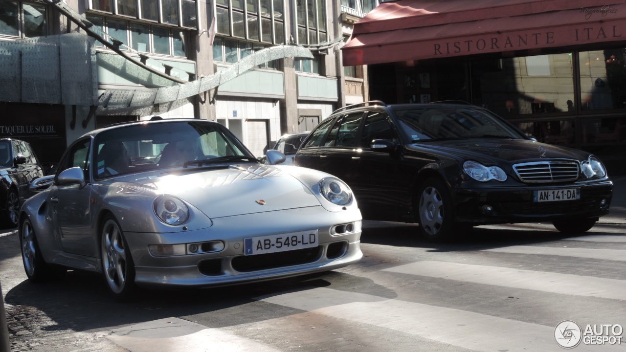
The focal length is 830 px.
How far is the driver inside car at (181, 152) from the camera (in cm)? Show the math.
Opposite edges: (161, 154), (199, 151)
True size ≈ 31.4 cm
Apparent size = √((199 − 161)² + (154 − 151)²) = 38 px
Depth = focal length × true size / apparent size = 830 × 31.4 / 38 = 685.8 cm
